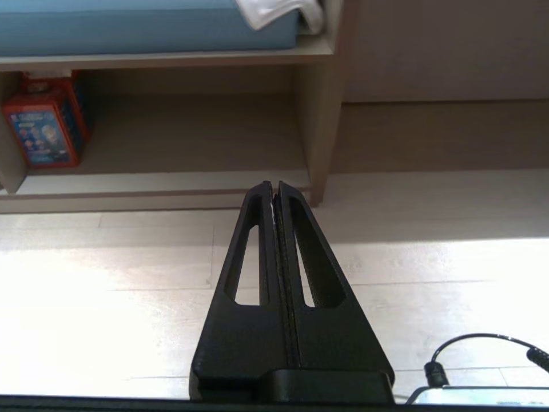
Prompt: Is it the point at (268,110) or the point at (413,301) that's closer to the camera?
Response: the point at (413,301)

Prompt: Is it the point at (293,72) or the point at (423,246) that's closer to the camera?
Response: the point at (423,246)

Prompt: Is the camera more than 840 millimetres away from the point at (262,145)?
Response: yes

